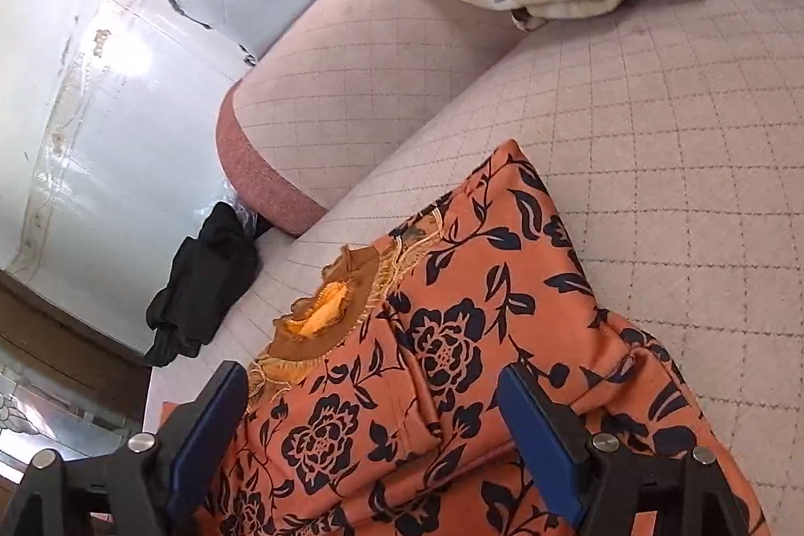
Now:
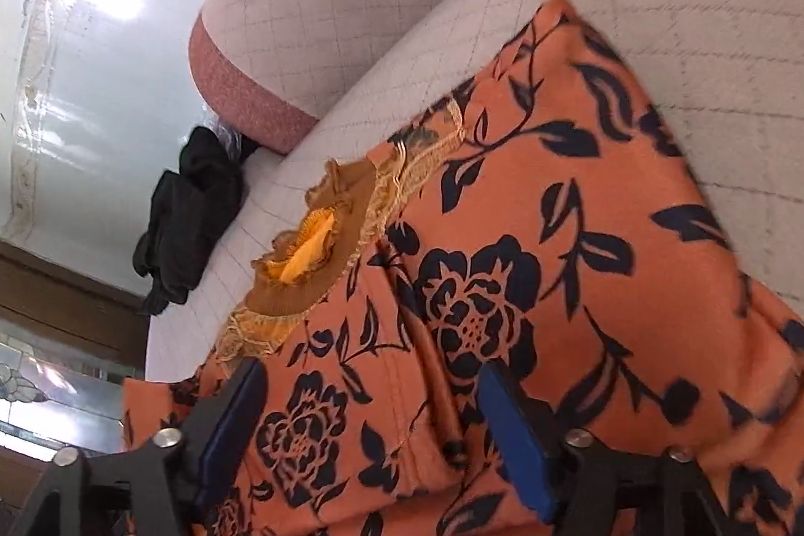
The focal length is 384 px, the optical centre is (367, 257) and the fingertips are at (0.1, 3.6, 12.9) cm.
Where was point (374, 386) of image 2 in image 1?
[379, 396]
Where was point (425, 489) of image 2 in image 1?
[416, 453]
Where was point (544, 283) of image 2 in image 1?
[486, 325]
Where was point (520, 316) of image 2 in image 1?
[472, 345]
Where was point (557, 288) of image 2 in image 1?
[494, 327]
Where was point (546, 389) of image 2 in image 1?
[490, 388]
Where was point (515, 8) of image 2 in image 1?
[486, 135]
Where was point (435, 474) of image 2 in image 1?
[422, 442]
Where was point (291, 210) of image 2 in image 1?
[305, 282]
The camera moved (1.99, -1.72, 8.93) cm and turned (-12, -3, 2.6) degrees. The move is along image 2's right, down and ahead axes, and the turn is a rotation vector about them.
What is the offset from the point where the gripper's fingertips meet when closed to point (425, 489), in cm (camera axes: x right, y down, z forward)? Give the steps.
In image 1: (416, 453)
Lens distortion: significant, but it mostly cancels in the depth
Without the rotation = (416, 453) rotated by (12, 3, -2.6) degrees = (439, 359)
Shift in y = 359 − 489 = -130 px
Pixels from centre = 359 − 257 = 102 px
Depth = (focal length × move down − pixels from centre × move ahead) / shift = (384 × (-1.72) − 102 × 8.93) / (-130) = (-660.48 − 910.86) / (-130) = -1571.34 / (-130) = 12.1 cm
Right of the camera ≈ 2.2 cm
Down from the camera ≈ 8.5 cm
Offset = (right, down, depth) − fingertips = (2.2, 8.5, 12.1) − (0.1, 3.6, 12.9) = (2.1, 4.9, -0.8) cm
If I closed now, would that point be between the fingertips? no
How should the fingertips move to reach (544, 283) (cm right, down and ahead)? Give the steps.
In image 1: (486, 325)
Lens distortion: too large to triangulate
Depth by eye ≈ 13.1 cm
Right of the camera ≈ 6.5 cm
Down from the camera ≈ 1.0 cm
Offset = (right, down, depth) − fingertips = (6.5, 1.0, 13.1) − (0.1, 3.6, 12.9) = (6.4, -2.6, 0.2) cm
If I closed now, would that point be between the fingertips? no
